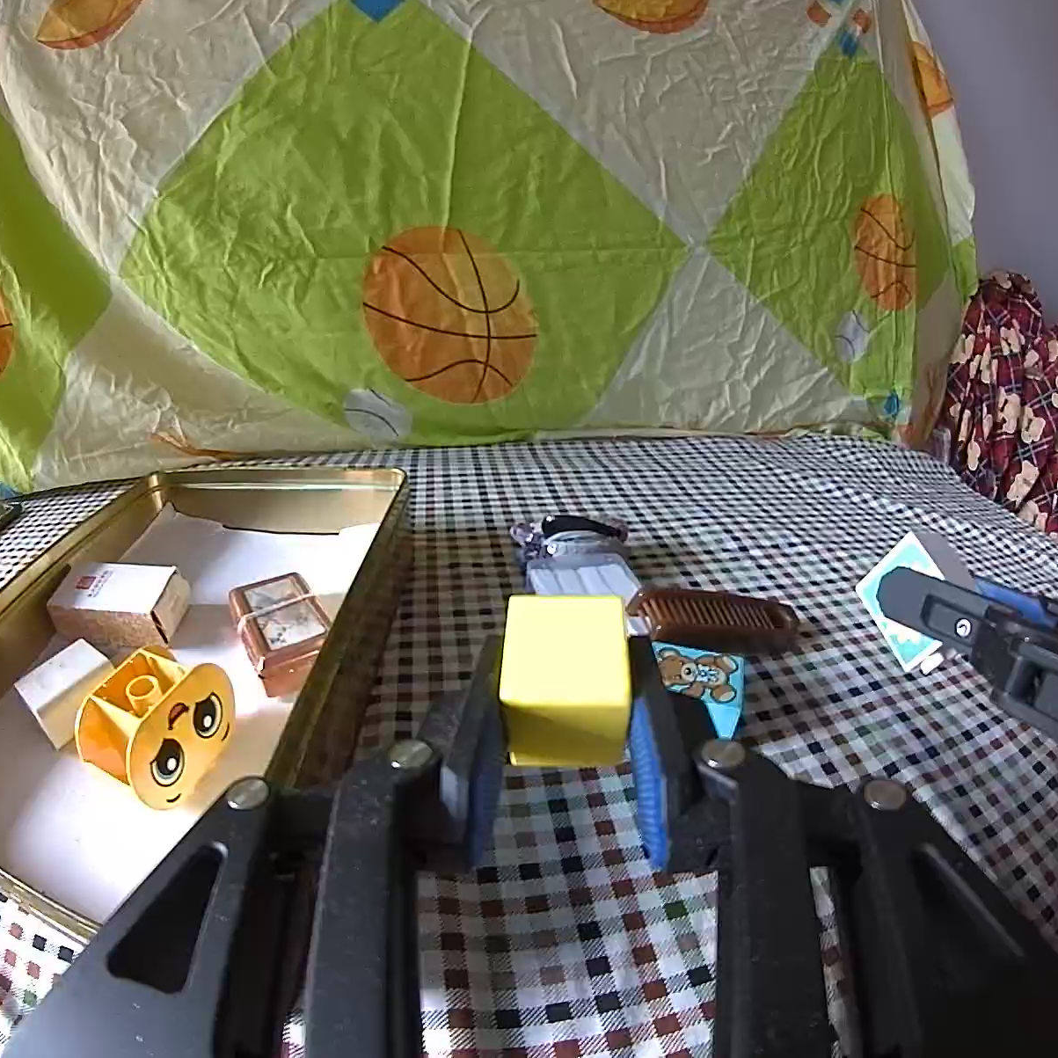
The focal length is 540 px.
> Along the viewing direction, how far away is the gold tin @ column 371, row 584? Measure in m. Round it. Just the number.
0.22
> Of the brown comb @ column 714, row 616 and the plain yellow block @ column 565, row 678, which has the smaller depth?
plain yellow block
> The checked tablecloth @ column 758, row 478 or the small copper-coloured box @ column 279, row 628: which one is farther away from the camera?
checked tablecloth
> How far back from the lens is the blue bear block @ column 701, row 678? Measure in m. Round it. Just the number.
0.19
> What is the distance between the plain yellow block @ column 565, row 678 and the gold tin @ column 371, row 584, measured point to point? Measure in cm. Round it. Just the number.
14
